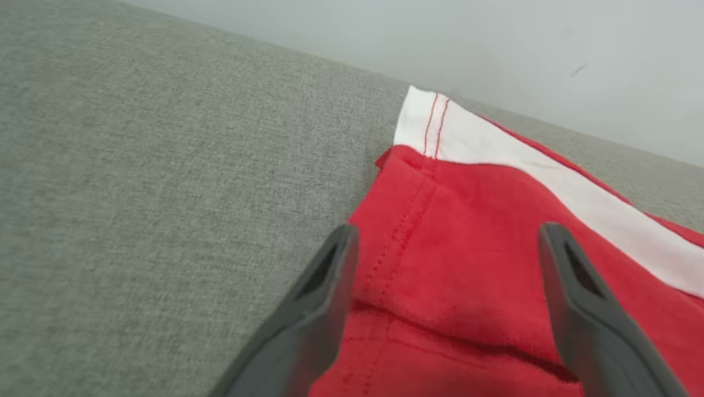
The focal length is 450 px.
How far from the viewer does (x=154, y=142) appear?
16.5 cm

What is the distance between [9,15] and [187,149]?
11.3cm

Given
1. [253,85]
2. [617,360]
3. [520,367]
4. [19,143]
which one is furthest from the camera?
[253,85]

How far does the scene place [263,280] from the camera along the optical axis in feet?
0.434

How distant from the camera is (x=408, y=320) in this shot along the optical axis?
0.119 metres

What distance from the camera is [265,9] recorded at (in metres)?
0.382

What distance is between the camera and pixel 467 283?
12.6 centimetres

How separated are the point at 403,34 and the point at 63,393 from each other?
0.359 metres

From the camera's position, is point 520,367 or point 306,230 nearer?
point 520,367

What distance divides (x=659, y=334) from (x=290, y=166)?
138 millimetres

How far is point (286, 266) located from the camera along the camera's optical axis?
138 millimetres

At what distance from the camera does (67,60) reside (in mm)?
191

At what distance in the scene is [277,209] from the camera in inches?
6.12

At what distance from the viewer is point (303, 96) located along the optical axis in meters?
0.225

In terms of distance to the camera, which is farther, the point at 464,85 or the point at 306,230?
the point at 464,85

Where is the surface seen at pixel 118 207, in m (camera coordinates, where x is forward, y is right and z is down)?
(0.139, -0.065, 0.003)

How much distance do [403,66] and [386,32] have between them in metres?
0.034

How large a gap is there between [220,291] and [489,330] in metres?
0.072

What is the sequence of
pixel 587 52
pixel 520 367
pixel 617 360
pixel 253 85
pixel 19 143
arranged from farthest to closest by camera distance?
pixel 587 52 > pixel 253 85 > pixel 19 143 > pixel 520 367 > pixel 617 360

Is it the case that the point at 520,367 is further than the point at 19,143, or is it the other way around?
the point at 19,143

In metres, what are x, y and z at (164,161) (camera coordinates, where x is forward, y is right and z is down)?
(0.158, -0.060, -0.012)

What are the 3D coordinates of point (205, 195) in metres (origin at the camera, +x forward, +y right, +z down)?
(0.151, -0.045, -0.001)
